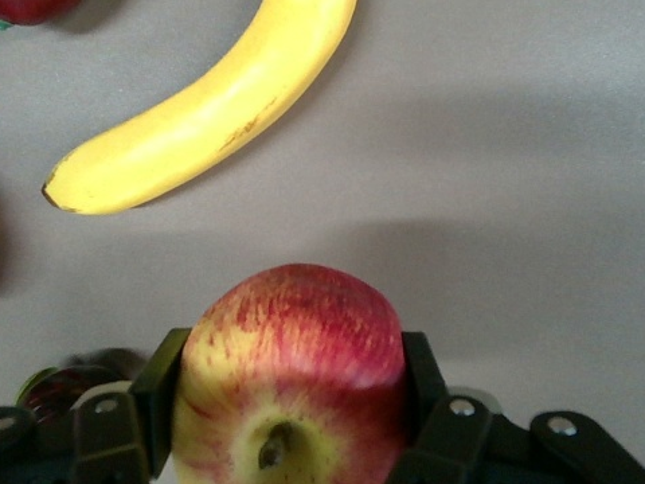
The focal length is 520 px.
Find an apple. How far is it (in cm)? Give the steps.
Position in the image: (290, 404)
Opposite edges: (180, 377), (406, 377)
Size in pixels = 406 − 180 = 226 px
Real size ≈ 5.7 cm
Depth = focal length × real size ÷ size in pixels = 520 × 5.7 ÷ 226 = 13.1 cm
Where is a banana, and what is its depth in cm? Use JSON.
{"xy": [132, 163], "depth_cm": 22.0}
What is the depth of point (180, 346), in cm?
14.7
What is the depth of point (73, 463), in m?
0.09
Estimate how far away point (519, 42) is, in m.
0.24
